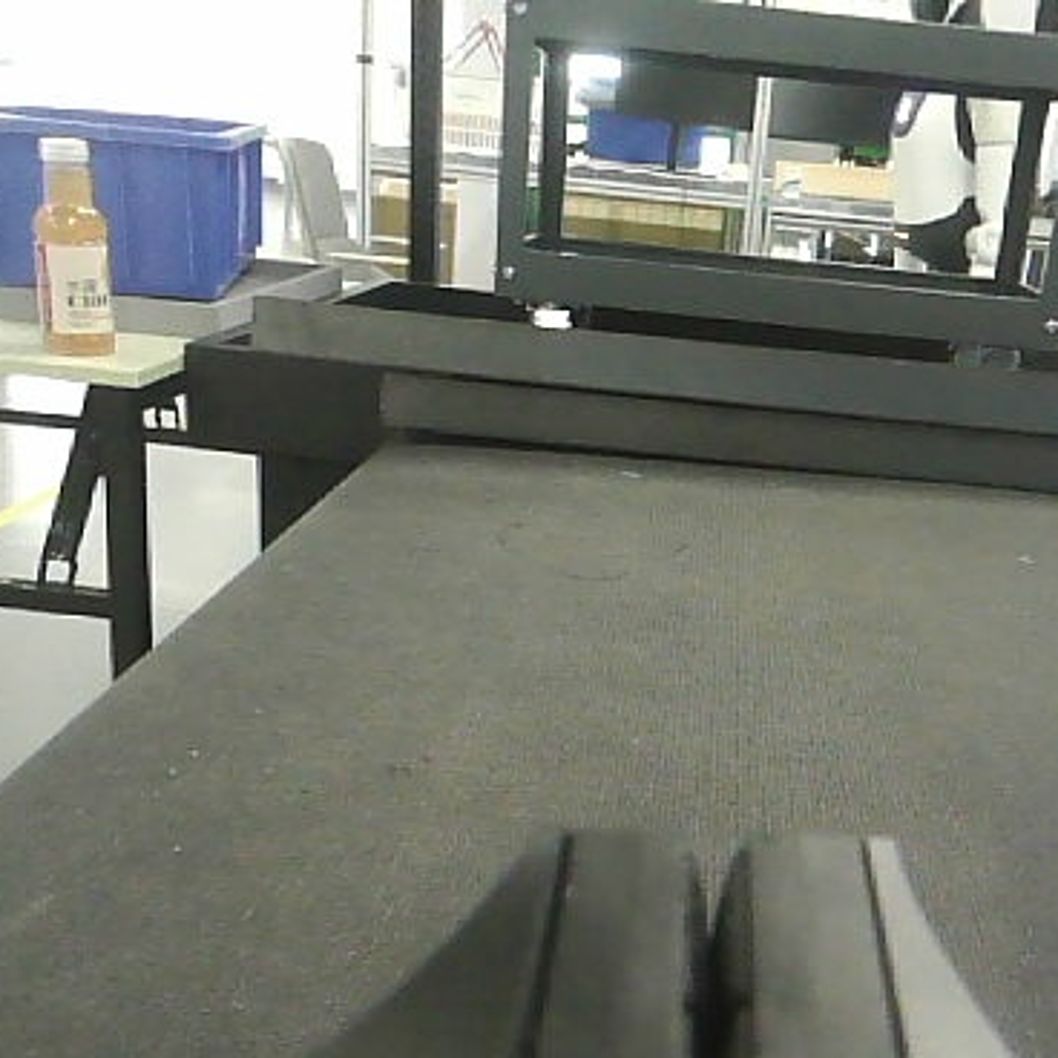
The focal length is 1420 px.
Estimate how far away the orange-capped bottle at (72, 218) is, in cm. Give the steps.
Real span ~ 19.4 cm
Edges: (69, 138), (78, 353)
Span in pixels = sqrt((78 - 69)**2 + (353 - 138)**2) = 215 px
Depth = focal length * real span / span in pixels = 1420 * 19.4 / 215 = 128.1 cm
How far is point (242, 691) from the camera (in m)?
0.558
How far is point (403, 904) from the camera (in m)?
0.422
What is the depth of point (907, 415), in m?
0.966
